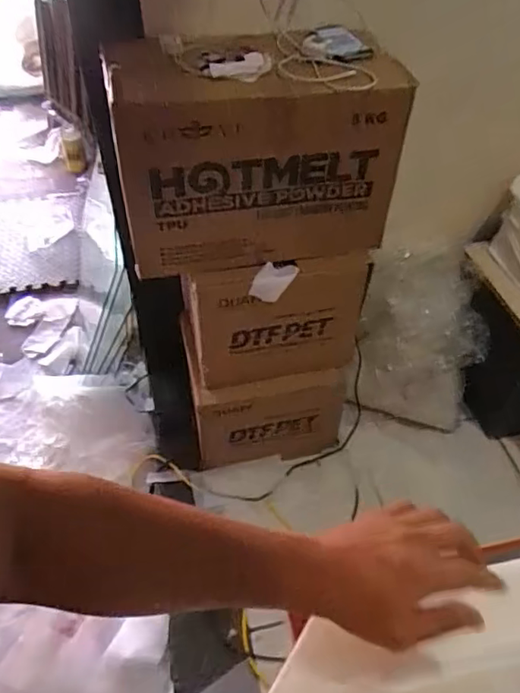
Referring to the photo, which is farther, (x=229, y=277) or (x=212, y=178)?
(x=229, y=277)

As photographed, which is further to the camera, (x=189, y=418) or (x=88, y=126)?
(x=88, y=126)

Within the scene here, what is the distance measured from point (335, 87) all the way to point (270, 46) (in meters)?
0.174

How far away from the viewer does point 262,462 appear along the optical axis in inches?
61.20

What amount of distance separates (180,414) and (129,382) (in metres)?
0.319

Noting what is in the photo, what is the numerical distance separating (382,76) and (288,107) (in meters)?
0.172

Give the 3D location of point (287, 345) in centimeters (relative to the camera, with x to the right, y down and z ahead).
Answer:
(6.5, -0.3, 130.1)

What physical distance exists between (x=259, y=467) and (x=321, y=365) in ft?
1.193

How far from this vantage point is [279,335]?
1267 millimetres

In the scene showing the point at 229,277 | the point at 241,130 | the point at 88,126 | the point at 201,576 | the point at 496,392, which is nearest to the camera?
the point at 201,576

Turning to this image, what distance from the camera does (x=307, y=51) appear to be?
38.19 inches

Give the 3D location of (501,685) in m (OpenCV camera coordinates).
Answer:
(0.199, 0.277, 0.468)

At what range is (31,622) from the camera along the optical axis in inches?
53.87

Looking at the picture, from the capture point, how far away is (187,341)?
1.278 m

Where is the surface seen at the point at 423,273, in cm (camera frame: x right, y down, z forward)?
(49.2, -22.1, 164.4)

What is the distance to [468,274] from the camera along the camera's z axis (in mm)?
1425

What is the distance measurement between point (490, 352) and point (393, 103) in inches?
31.45

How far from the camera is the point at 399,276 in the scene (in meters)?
1.676

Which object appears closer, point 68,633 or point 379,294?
point 68,633

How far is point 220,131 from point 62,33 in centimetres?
195.1

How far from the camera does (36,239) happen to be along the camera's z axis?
7.527ft

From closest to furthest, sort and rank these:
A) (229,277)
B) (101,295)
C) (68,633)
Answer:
1. (229,277)
2. (68,633)
3. (101,295)

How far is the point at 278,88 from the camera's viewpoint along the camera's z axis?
0.899m
